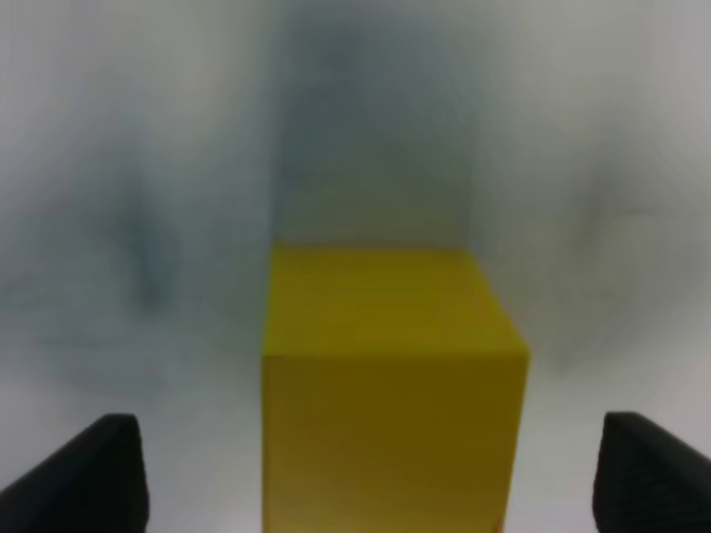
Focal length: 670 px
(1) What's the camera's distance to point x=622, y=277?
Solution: The camera is separated from point x=622, y=277 by 13.4 cm.
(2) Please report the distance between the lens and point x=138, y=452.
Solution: The distance between the camera and point x=138, y=452 comes out to 11.9 cm.
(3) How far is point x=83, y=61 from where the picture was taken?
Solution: The distance from the camera to point x=83, y=61 is 10.9 cm.
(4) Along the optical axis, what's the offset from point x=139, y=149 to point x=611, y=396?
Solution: Behind point x=139, y=149, at a greater camera distance, sits point x=611, y=396, by 3.0 cm.
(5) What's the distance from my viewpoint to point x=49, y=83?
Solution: Looking through the camera, point x=49, y=83 is about 11.0 cm away.
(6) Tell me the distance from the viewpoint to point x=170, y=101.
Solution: The image puts point x=170, y=101 at a depth of 11.3 cm.
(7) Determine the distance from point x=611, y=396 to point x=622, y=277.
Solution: Point x=611, y=396 and point x=622, y=277 are 2.8 cm apart.
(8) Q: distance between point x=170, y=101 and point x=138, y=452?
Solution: The 3D distance between point x=170, y=101 and point x=138, y=452 comes to 6.1 cm.
